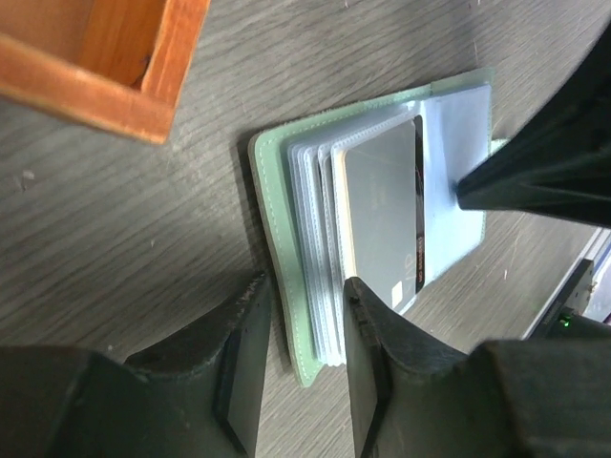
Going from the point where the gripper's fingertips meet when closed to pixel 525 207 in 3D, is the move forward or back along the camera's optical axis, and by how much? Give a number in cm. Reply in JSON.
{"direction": "forward", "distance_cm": 4.8}

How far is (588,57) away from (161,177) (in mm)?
155

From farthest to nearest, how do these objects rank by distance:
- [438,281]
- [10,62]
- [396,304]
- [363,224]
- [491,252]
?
[491,252], [438,281], [396,304], [363,224], [10,62]

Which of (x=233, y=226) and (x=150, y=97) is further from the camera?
(x=233, y=226)

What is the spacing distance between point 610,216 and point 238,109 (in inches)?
6.52

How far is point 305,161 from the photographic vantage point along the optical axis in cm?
13.3

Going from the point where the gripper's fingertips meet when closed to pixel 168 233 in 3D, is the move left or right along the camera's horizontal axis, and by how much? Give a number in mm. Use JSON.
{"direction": "left", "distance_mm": 40}

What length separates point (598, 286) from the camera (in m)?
0.51

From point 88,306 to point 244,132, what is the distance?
68mm

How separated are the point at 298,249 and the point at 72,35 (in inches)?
3.63

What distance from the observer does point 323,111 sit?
0.487 ft

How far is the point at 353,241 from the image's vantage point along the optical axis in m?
0.15

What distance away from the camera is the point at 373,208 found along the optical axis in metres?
0.16

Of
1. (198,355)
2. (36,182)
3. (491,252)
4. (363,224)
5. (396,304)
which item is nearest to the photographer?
(198,355)

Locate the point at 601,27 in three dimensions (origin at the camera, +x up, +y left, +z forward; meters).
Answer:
(0.160, -0.235, 0.322)

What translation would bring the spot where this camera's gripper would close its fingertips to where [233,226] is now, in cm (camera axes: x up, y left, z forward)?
(2.0, 2.4, -1.2)

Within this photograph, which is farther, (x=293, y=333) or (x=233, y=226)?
(x=293, y=333)

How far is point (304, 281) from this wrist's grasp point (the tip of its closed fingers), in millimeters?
7

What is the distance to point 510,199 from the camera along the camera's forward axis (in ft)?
0.63

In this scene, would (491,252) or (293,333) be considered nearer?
(293,333)

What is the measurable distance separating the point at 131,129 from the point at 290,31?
8.9 cm

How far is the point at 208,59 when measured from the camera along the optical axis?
11.8 centimetres

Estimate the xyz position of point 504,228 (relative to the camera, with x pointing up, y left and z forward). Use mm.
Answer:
(0, -140, 287)

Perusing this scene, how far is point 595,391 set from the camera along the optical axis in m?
0.03

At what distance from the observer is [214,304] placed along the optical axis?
5.51 inches

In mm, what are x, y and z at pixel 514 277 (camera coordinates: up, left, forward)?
(-38, -166, 324)

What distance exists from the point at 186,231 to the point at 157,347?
0.05 metres
